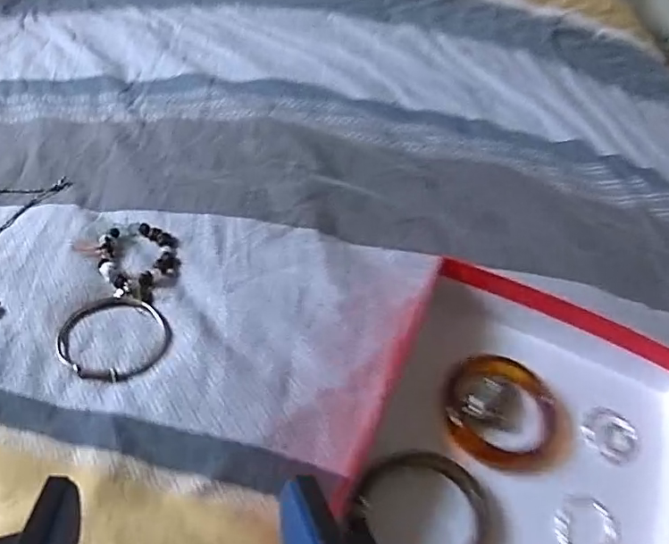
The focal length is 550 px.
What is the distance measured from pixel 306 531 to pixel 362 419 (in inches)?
8.30

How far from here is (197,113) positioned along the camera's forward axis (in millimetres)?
529

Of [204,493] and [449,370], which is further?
[449,370]

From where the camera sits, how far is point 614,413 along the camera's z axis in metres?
0.327

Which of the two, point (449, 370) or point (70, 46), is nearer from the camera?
point (449, 370)

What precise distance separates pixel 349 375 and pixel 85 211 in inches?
9.76

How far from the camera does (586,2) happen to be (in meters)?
1.163

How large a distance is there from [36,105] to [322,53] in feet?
1.207

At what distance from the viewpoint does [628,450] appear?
0.309m

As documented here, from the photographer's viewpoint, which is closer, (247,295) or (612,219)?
(247,295)

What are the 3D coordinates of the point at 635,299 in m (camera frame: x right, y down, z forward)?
(0.255, 0.013, 0.409)

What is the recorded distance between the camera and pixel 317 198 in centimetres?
43.9

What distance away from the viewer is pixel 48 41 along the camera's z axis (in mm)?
709

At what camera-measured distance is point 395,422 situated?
0.990 ft

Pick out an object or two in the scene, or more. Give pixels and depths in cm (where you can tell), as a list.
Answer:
- dark bangle (427, 523)
- bed (280, 41): 71.4 cm
- dark beaded bracelet (139, 255)
- amber bangle (501, 414)
- metal bangle (112, 340)

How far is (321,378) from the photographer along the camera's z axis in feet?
1.034

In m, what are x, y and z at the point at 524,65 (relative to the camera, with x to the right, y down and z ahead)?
(0.313, -0.321, 0.784)

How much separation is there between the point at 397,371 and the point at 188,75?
0.465 meters
